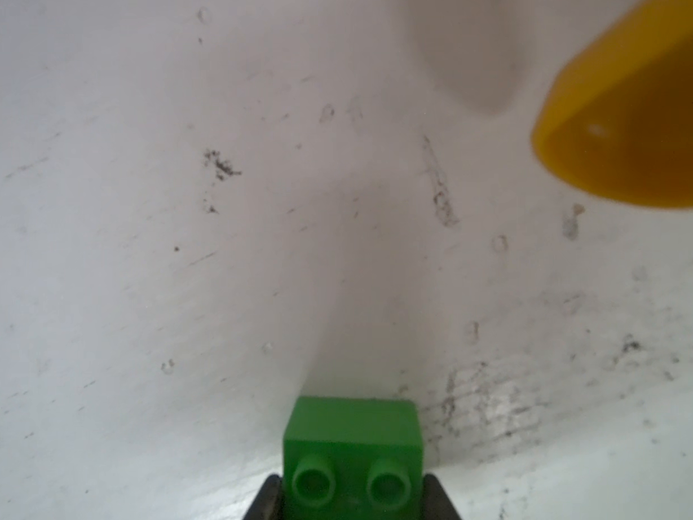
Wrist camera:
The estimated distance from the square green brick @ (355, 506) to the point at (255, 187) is 2.9 in.
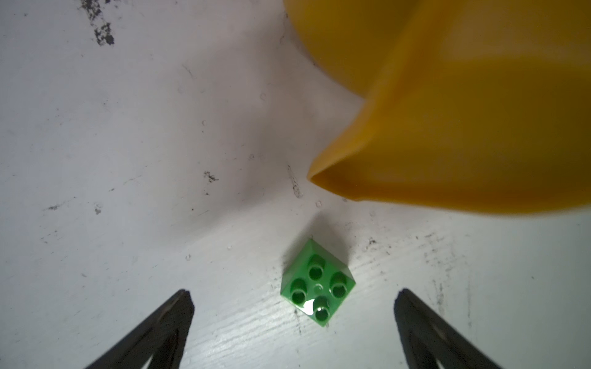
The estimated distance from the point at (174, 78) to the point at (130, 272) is 4.8 in.
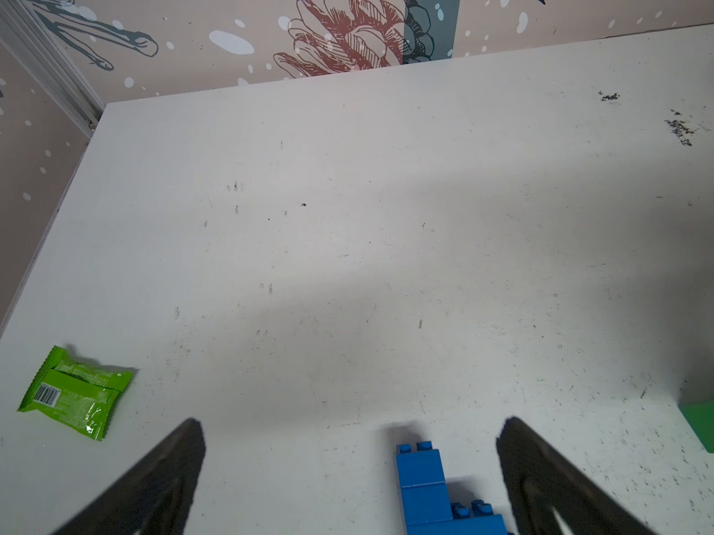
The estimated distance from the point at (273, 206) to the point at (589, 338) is 13.9 in.
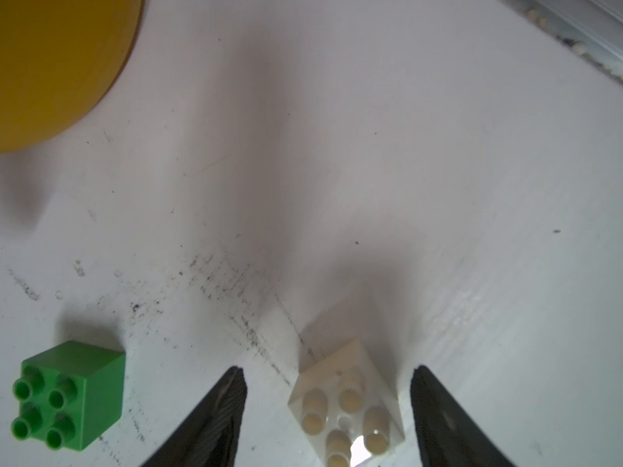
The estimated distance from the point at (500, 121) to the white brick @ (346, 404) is 4.4 in.
